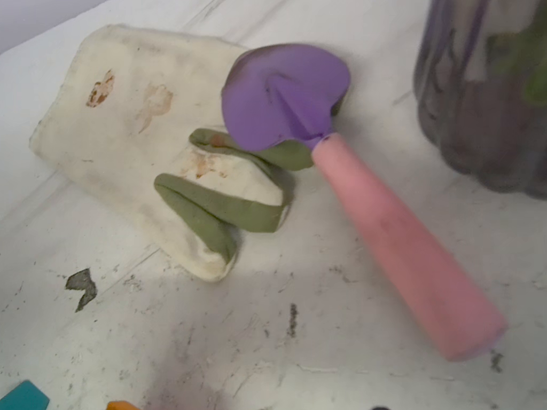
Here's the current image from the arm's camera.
If I'm looking through this camera, how far away is the surface at 132,299? Reply in plain English. The camera is 0.219 metres from the surface at 132,299.
In the actual world, the surface at 143,365 is how far from the surface at 421,161? Reply in plain English. Approximately 0.184 metres.
How big is the depth gap between the surface at 125,175 and the surface at 143,365? Reply in plain English. Approximately 0.051 metres.
